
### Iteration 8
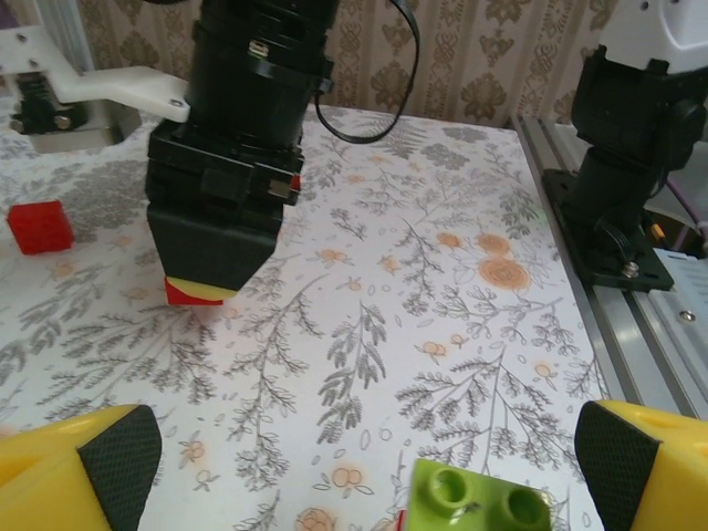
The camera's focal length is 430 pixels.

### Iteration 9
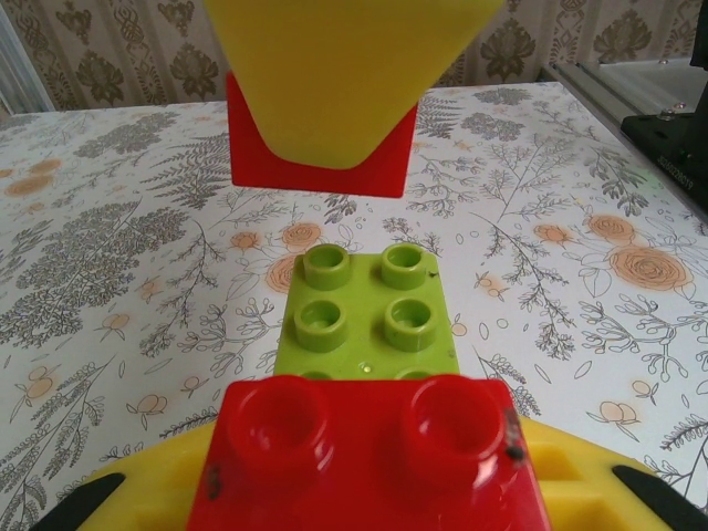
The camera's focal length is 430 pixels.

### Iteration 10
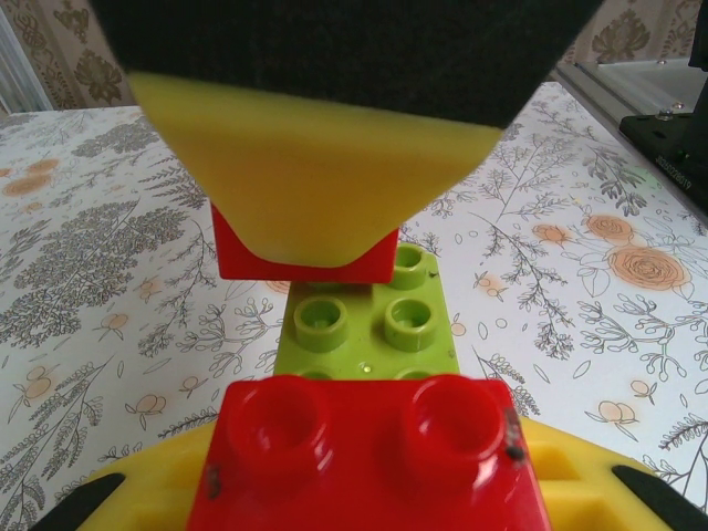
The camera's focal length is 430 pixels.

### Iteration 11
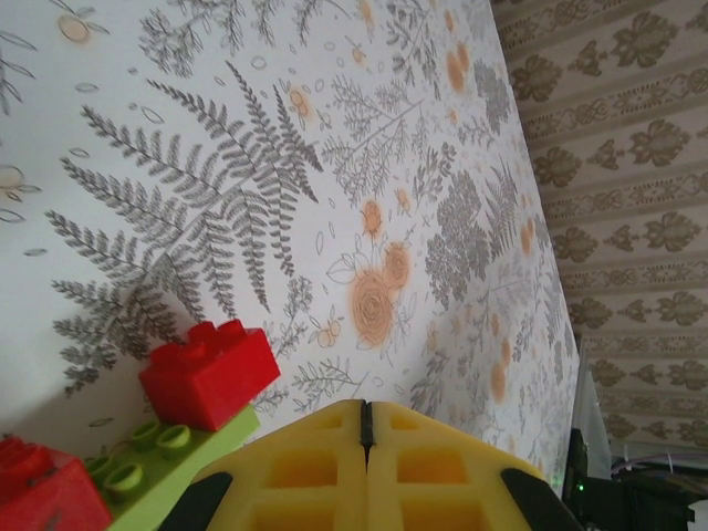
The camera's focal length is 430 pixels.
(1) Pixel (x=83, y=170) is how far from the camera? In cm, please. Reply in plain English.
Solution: That's 13.8 cm.
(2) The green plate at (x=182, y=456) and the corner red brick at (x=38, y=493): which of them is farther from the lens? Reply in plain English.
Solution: I think the green plate.
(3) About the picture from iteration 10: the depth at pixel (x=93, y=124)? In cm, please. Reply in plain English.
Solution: Looks like 50.9 cm.
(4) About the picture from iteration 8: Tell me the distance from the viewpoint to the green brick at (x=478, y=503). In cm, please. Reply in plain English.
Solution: About 9.4 cm from the camera.
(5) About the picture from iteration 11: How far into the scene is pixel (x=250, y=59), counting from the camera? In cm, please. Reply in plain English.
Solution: That's 20.3 cm.
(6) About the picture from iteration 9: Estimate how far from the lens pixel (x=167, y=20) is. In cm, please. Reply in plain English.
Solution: The camera is 55.6 cm from pixel (x=167, y=20).
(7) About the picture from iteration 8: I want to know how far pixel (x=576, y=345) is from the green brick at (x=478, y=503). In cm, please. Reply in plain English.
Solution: 22.4 cm or so.
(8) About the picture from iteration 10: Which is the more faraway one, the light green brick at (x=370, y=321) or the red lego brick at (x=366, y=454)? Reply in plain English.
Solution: The light green brick, it's more distant.
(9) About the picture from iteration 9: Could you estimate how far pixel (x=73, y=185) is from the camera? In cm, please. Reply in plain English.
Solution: Its depth is about 38.7 cm.
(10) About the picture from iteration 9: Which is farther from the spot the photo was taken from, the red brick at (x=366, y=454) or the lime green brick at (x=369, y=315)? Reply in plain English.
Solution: I think the lime green brick.
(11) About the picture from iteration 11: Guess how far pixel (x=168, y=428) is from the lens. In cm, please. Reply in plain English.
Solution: Roughly 14.1 cm from the viewpoint.
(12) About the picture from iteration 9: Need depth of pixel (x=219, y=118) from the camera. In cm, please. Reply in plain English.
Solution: The camera is 49.3 cm from pixel (x=219, y=118).
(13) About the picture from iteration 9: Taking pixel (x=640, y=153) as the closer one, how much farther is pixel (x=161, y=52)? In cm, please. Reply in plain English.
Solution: Depth difference is 23.0 cm.
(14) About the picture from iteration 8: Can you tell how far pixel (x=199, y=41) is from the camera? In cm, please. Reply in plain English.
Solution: 17.7 cm, roughly.
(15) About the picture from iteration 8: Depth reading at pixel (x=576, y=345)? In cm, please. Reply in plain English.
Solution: Roughly 28.4 cm from the viewpoint.
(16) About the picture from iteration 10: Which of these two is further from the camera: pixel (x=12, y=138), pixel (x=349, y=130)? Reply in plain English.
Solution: That's pixel (x=12, y=138).
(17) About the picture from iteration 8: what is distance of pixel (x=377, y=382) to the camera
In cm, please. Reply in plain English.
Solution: Looks like 24.9 cm.
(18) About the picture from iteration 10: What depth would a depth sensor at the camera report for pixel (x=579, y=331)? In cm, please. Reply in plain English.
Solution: 21.1 cm or so.
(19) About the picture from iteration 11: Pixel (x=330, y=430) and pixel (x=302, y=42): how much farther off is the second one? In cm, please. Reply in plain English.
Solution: by 15.8 cm
